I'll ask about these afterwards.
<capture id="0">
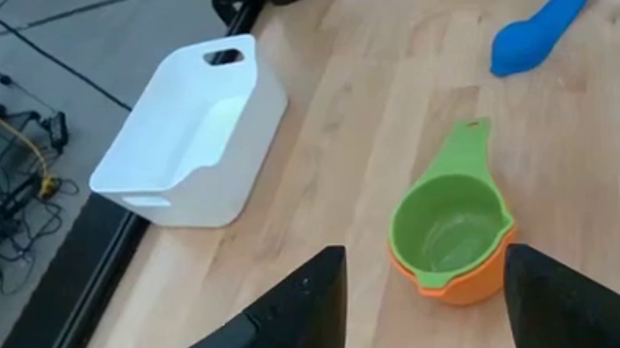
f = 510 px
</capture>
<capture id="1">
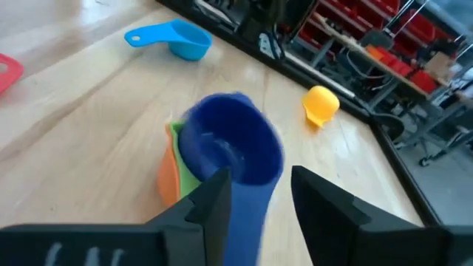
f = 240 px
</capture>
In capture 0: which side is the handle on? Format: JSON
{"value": "right"}
